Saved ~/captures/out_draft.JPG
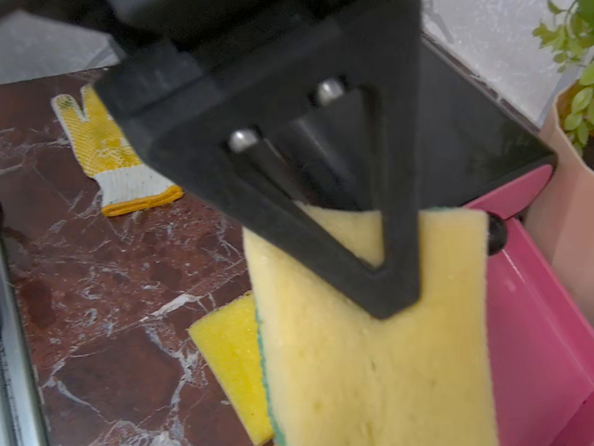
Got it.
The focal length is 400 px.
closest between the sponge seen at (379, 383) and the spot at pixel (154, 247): The sponge seen at (379, 383)
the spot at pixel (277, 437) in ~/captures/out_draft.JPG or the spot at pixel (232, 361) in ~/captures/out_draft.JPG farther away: The spot at pixel (232, 361) in ~/captures/out_draft.JPG
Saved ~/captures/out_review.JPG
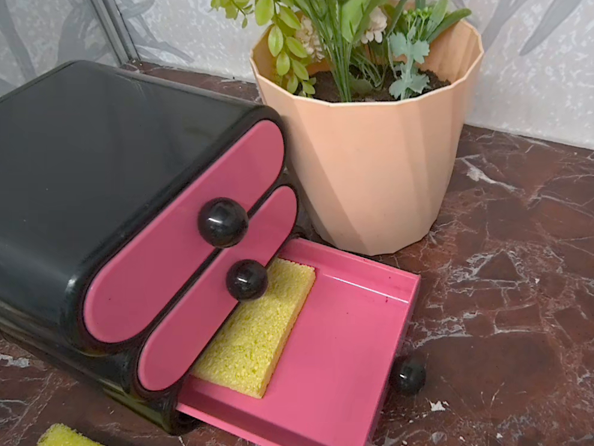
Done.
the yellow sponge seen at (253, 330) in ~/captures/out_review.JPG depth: 36.2 cm
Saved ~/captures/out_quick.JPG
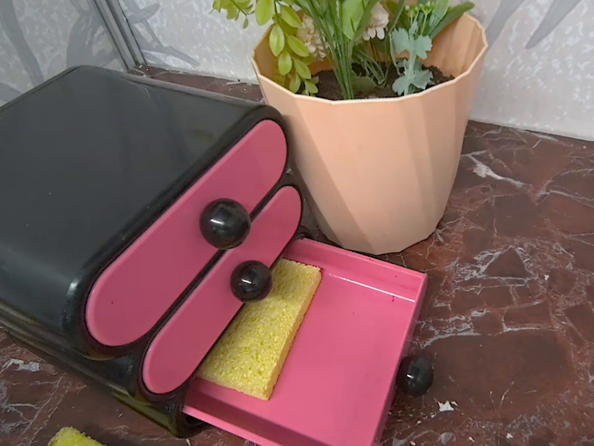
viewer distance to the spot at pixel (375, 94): 39.7 cm
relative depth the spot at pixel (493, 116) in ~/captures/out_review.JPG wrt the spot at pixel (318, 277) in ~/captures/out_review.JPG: 16.3 cm
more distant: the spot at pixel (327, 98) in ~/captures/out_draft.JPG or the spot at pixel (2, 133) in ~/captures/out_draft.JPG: The spot at pixel (2, 133) in ~/captures/out_draft.JPG
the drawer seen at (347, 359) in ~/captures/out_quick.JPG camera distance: 34.3 cm
